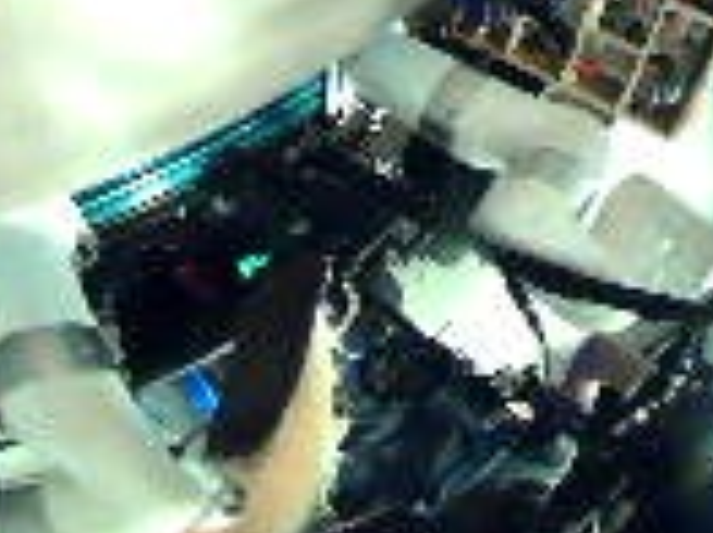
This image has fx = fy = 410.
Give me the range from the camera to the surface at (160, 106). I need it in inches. 8.8 in
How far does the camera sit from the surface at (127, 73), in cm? 18.6 cm
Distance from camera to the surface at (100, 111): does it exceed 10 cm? Yep
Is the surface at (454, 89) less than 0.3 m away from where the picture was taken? Nope
